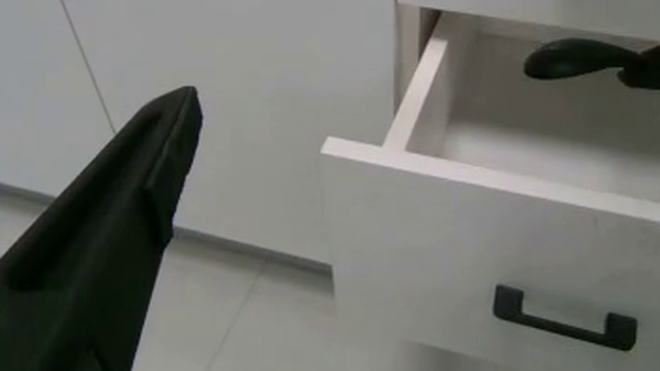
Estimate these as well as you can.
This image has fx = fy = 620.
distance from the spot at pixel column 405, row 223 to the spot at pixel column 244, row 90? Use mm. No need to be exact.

Measured point to point, the spot at pixel column 405, row 223 and the spot at pixel column 244, row 90 are 312 mm apart.

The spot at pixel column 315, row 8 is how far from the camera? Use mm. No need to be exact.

Seen from the camera, the spot at pixel column 315, row 8 lies at a depth of 577 mm.

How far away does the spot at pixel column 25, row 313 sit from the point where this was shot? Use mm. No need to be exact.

The estimated depth of the spot at pixel column 25, row 313 from the camera is 81 mm.

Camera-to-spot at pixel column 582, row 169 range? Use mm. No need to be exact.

Looking through the camera, the spot at pixel column 582, row 169 is about 619 mm away.

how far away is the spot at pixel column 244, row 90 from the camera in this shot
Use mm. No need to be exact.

The camera's distance to the spot at pixel column 244, row 90 comes out to 683 mm.

